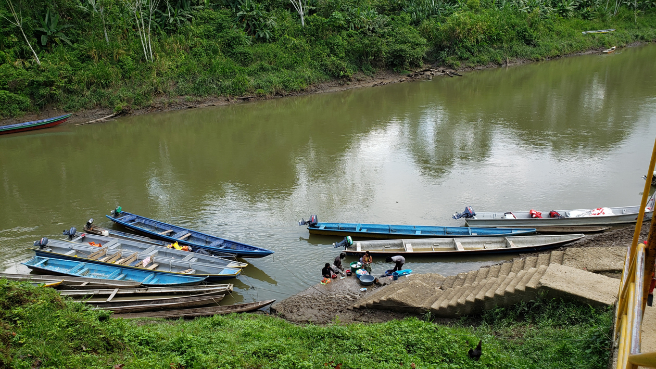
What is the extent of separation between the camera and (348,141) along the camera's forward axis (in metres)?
21.4

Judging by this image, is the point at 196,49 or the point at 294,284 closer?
the point at 294,284

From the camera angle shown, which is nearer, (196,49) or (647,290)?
(647,290)

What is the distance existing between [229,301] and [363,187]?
24.4 feet

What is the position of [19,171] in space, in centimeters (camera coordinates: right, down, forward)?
(-1427, -60, 1916)

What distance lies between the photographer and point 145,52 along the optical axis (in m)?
30.2

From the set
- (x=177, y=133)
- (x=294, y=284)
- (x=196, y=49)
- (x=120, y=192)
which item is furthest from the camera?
(x=196, y=49)

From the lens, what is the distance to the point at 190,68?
1217 inches

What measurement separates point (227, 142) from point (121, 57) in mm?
13728

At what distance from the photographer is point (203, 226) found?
1373 centimetres

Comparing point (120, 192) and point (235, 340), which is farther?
point (120, 192)

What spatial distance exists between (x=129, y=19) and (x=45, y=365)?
104 ft

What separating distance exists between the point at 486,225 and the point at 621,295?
859 cm

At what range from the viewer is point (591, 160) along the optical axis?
656 inches

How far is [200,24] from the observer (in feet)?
112

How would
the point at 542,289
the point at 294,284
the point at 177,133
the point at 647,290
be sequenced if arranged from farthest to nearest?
the point at 177,133 → the point at 294,284 → the point at 542,289 → the point at 647,290

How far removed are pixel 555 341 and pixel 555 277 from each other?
1.54m

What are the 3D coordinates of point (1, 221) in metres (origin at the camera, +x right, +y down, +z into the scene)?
(-11.45, 1.32, 14.55)

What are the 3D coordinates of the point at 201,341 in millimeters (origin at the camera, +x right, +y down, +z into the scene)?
(-1941, 2417, 6375)

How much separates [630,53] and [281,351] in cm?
5242

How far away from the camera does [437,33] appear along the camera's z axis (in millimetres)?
40531

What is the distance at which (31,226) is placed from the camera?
46.3 feet

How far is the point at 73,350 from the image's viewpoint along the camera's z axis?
227 inches
